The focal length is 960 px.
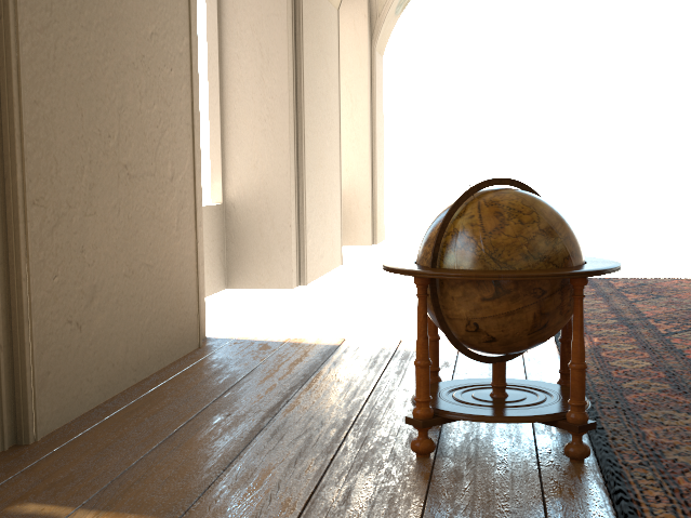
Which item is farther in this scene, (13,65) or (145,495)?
(13,65)

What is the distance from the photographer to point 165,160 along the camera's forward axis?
7.53 metres

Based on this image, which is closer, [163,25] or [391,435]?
[391,435]

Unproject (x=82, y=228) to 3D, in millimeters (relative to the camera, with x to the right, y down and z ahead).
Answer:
(-1653, -190, 6004)

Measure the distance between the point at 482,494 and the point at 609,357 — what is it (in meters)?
3.45

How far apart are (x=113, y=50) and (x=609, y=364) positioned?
4.25 metres

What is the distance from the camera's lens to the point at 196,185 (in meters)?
8.25

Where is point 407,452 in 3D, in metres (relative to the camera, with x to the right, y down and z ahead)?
(0.33, 1.03, 5.09)

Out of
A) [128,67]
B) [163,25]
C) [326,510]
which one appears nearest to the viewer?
[326,510]

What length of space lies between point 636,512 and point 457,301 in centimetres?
138

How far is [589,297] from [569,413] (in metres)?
6.52

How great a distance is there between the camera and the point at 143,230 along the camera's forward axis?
7.04 metres

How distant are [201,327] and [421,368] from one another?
3.87m

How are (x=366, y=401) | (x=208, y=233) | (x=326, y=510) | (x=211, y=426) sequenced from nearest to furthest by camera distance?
(x=326, y=510) < (x=211, y=426) < (x=366, y=401) < (x=208, y=233)

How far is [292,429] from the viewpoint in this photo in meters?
5.56

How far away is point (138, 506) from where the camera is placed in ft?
14.0

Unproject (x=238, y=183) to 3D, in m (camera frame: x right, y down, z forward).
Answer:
(-1.41, -1.00, 12.64)

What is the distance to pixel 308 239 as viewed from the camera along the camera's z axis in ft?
43.5

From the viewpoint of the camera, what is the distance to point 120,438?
213 inches

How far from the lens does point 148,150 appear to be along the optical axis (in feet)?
23.5

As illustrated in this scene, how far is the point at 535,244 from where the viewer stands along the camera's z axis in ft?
15.9

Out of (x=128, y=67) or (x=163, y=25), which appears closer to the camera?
(x=128, y=67)

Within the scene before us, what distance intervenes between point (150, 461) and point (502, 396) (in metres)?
1.92
